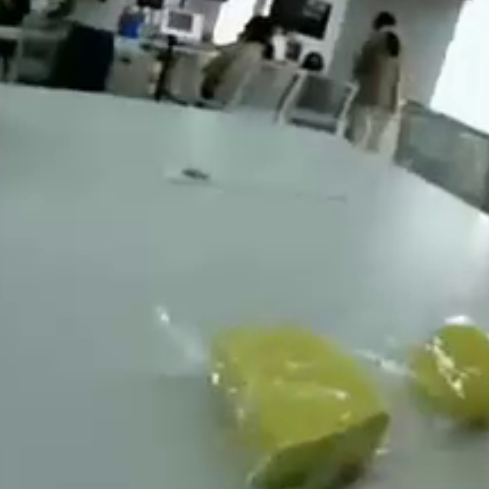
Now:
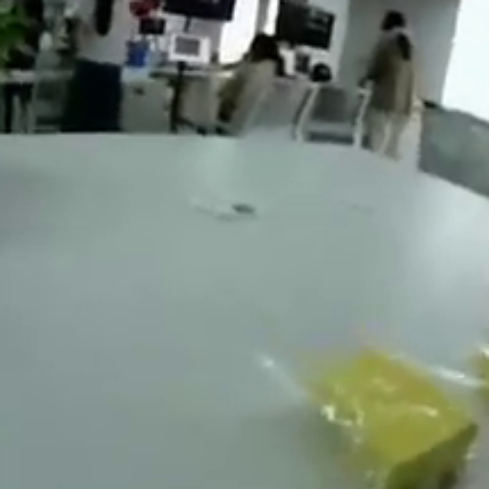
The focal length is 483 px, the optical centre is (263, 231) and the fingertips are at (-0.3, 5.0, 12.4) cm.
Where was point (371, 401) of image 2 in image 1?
[269, 376]
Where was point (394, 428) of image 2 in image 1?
[291, 408]
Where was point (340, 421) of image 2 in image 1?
[225, 390]
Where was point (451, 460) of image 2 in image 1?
[357, 452]
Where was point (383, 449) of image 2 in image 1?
[275, 431]
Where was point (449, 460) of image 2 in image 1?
[355, 452]
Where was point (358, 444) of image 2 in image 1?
[242, 419]
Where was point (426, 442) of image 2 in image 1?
[324, 428]
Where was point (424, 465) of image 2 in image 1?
[322, 453]
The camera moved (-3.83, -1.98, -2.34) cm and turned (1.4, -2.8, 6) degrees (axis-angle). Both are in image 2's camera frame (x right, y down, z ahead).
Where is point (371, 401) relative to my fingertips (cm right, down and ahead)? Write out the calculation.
Match in image 1: (269, 376)
Lens distortion: too large to triangulate
Depth ≈ 27.0 cm
Right of the camera ≈ 6.4 cm
Down from the camera ≈ 10.1 cm
From the fingertips = (right, down, depth) - fingertips = (6.4, 10.1, 27.0) - (-0.3, 5.0, 12.4) = (6.7, 5.1, 14.6) cm
Between the fingers? no
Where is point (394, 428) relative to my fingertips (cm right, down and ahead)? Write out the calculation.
Match in image 1: (291, 408)
Lens distortion: too large to triangulate
Depth ≈ 24.9 cm
Right of the camera ≈ 7.4 cm
Down from the camera ≈ 11.1 cm
From the fingertips = (right, down, depth) - fingertips = (7.4, 11.1, 24.9) - (-0.3, 5.0, 12.4) = (7.7, 6.1, 12.5) cm
Between the fingers? no
